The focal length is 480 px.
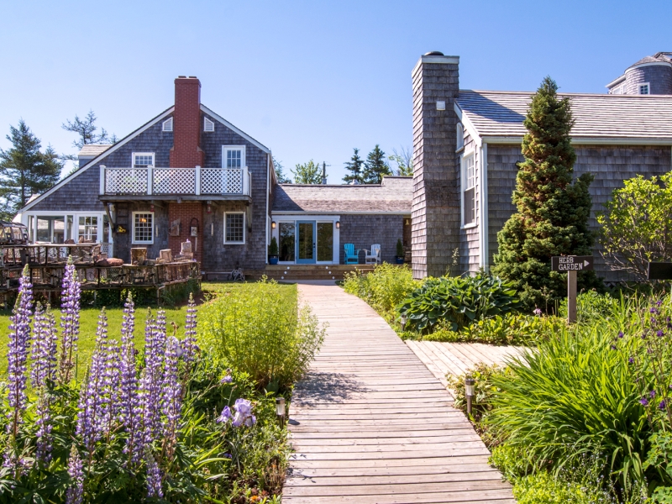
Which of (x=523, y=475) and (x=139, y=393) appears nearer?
(x=139, y=393)

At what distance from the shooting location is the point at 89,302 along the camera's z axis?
409 inches

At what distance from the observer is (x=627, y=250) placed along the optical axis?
8500 millimetres

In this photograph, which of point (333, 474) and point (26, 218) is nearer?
point (333, 474)

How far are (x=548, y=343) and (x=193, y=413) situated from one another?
2.94 m

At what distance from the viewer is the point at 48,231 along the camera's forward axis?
20.7 metres

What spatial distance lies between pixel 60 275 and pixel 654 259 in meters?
11.7

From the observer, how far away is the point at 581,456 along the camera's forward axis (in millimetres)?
3057

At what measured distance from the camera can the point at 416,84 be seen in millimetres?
11922

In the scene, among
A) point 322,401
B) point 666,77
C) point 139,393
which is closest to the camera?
point 139,393

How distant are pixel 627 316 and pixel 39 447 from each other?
468 cm

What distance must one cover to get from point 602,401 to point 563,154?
6.39 m

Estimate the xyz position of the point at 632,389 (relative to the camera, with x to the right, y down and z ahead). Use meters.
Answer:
(1.94, 0.90, 3.13)

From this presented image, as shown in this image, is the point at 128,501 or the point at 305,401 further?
the point at 305,401

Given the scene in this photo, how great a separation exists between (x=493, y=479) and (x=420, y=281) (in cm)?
709

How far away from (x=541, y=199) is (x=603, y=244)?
1.69m

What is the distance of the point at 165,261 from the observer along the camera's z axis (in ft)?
36.8

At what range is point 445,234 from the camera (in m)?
11.1

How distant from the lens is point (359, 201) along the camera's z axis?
22000mm

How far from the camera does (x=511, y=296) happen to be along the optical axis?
25.2 feet

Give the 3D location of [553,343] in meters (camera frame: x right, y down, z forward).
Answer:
(1.77, 0.74, 3.89)

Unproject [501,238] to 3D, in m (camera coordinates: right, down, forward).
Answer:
(2.95, -0.25, 8.55)

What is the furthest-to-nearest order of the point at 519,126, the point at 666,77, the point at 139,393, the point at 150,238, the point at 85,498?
the point at 666,77, the point at 150,238, the point at 519,126, the point at 139,393, the point at 85,498
